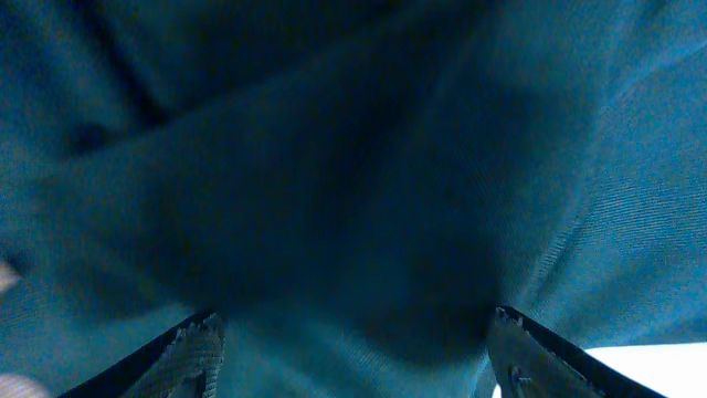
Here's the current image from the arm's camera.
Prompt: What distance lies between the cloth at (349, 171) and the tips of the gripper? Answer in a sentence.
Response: The gap between the jaw tips and the cloth at (349, 171) is about 0.042 meters.

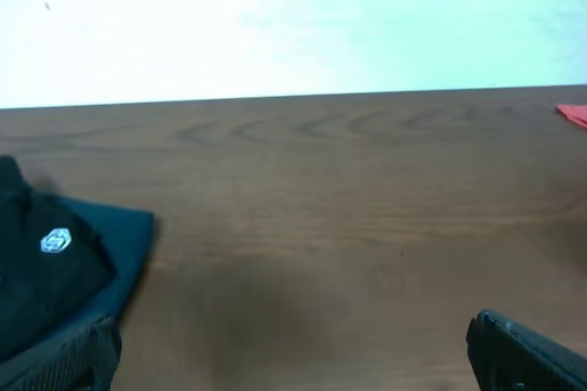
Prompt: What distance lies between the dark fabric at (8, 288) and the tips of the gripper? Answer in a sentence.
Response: The gap between the jaw tips and the dark fabric at (8, 288) is about 0.309 meters.

